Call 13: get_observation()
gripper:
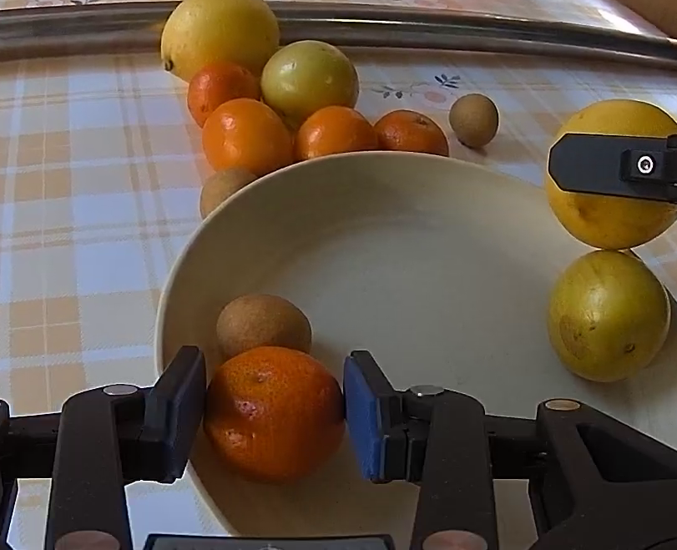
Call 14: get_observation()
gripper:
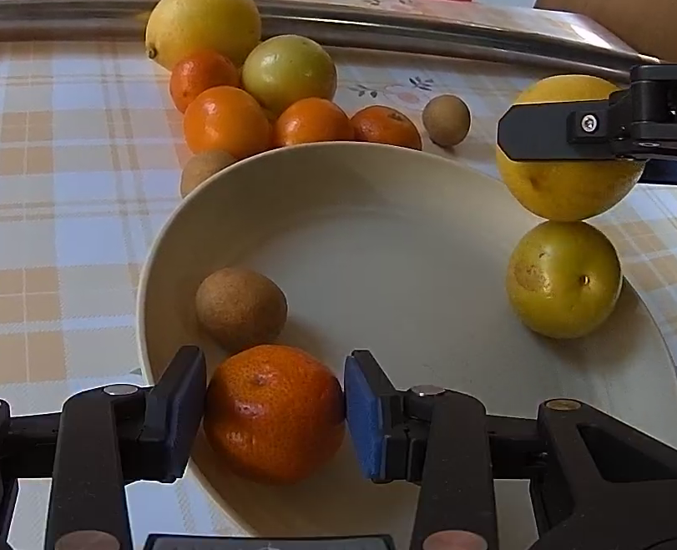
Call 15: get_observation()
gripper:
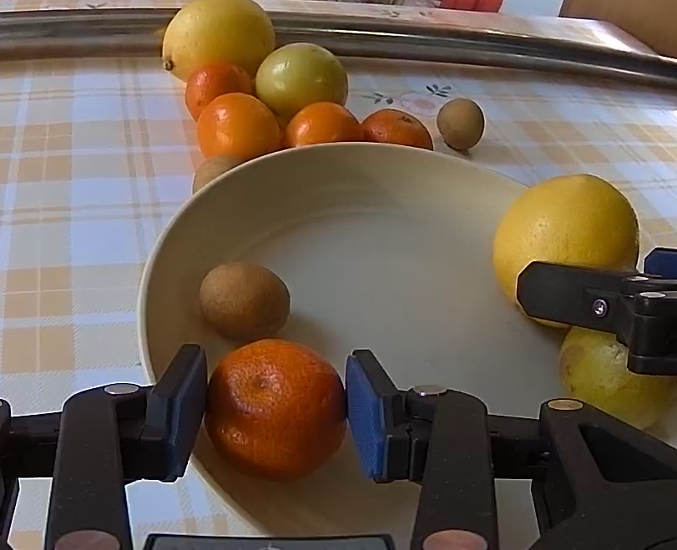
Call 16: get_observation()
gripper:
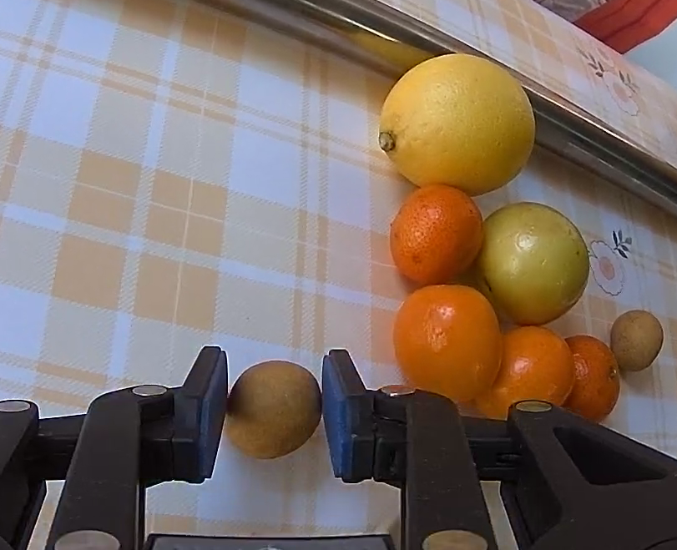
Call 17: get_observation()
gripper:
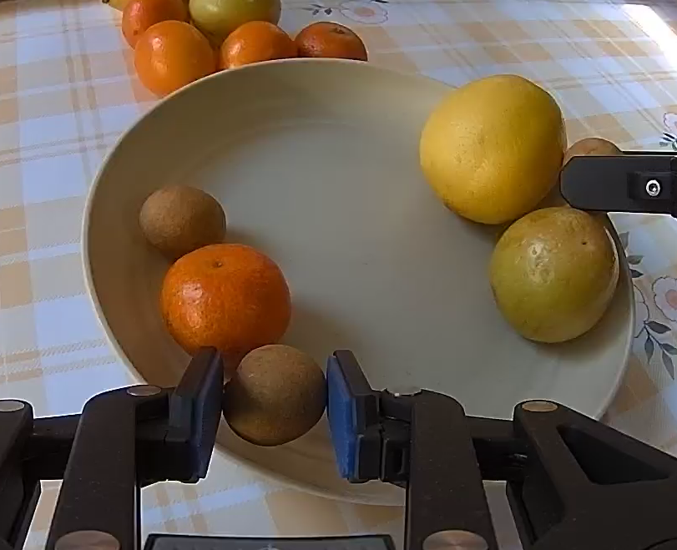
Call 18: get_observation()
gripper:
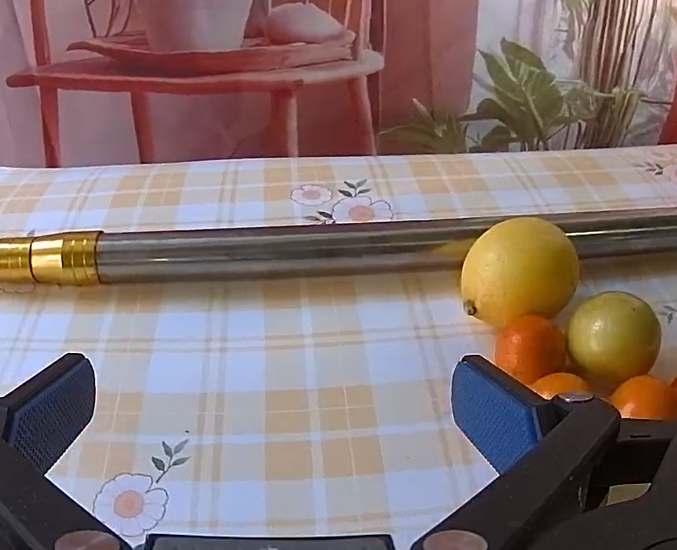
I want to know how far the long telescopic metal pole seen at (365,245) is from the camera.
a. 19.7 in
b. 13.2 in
b. 13.2 in
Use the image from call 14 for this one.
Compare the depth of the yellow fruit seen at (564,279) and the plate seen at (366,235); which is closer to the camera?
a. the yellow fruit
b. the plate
a. the yellow fruit
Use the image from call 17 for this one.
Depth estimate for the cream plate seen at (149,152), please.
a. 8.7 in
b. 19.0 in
a. 8.7 in
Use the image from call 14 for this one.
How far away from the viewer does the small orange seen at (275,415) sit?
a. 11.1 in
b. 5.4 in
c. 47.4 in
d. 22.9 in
b. 5.4 in
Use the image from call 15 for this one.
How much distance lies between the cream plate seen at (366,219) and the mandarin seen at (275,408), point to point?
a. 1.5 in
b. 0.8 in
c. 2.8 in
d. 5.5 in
d. 5.5 in
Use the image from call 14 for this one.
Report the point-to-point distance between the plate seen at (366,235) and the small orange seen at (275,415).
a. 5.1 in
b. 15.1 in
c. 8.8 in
a. 5.1 in
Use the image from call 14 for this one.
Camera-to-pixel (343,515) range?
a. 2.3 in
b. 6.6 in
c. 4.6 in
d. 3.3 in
b. 6.6 in
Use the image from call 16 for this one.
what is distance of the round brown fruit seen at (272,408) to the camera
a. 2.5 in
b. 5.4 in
b. 5.4 in
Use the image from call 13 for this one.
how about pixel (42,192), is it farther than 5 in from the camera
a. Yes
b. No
a. Yes
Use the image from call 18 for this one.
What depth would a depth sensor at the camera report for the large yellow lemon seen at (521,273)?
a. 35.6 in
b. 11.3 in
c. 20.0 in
b. 11.3 in
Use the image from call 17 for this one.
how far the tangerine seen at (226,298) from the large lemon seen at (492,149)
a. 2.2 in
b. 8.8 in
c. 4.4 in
c. 4.4 in
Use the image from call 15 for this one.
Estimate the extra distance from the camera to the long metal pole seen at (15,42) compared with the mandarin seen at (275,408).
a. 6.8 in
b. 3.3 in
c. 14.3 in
a. 6.8 in
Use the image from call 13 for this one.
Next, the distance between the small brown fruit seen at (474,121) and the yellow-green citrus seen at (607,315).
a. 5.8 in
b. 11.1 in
a. 5.8 in
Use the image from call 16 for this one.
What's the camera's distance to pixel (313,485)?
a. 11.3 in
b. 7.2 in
b. 7.2 in
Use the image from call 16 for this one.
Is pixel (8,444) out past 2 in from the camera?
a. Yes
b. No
a. Yes
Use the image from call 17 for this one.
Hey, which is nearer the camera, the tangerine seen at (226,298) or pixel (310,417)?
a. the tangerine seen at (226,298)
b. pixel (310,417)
b. pixel (310,417)
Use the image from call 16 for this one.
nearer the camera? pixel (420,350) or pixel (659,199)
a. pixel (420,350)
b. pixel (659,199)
a. pixel (420,350)
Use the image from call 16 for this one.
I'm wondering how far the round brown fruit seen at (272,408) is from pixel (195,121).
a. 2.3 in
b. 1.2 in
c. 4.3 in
c. 4.3 in
